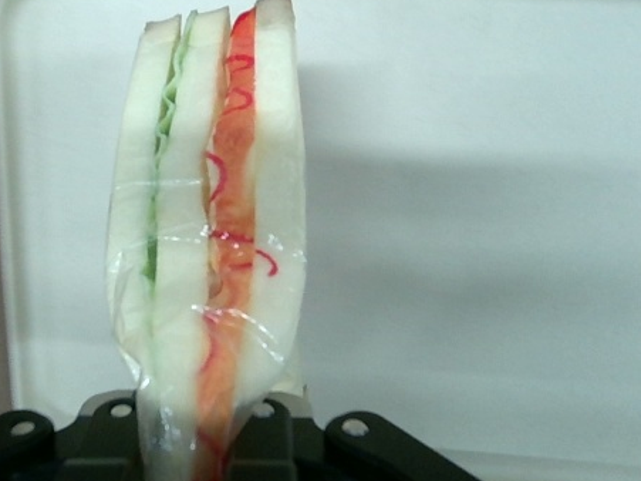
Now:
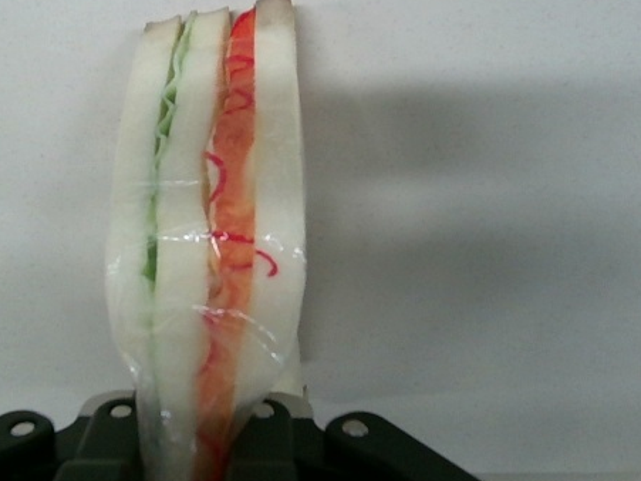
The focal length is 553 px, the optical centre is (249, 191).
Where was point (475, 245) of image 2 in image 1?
[557, 280]
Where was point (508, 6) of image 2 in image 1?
[603, 118]
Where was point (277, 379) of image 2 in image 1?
moved
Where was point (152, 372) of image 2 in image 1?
moved
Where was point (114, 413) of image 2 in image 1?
on the gripper
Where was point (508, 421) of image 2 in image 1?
[562, 418]
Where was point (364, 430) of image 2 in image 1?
on the gripper
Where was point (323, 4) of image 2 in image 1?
[477, 101]
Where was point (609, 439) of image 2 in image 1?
[636, 439]
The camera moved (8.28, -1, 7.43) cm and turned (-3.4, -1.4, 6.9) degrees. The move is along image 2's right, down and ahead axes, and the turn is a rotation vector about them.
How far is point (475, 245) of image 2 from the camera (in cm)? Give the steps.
In image 1: (557, 280)
Lens distortion: small
With the camera's turn undone = (557, 280) rotated by (3.4, 1.4, -6.9) degrees = (580, 209)
Disparity in x = 580 − 475 = 105 px
Pixels from centre = 580 − 249 = 331 px
Depth = (focal length × move right − pixels from centre × move ahead) / disparity = (553 × 8.28 − 331 × 7.43) / 105 = (4578.84 − 2459.33) / 105 = 2119.51 / 105 = 20.2 cm
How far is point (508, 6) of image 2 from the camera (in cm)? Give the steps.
In image 1: (603, 118)
Lens distortion: small
With the camera's turn undone = (603, 118) rotated by (3.4, 1.4, -6.9) degrees = (613, 39)
Disparity in x = 613 − 508 = 105 px
Pixels from centre = 613 − 249 = 364 px
Depth = (focal length × move right − pixels from centre × move ahead) / disparity = (553 × 8.28 − 364 × 7.43) / 105 = (4578.84 − 2704.52) / 105 = 1874.32 / 105 = 17.9 cm
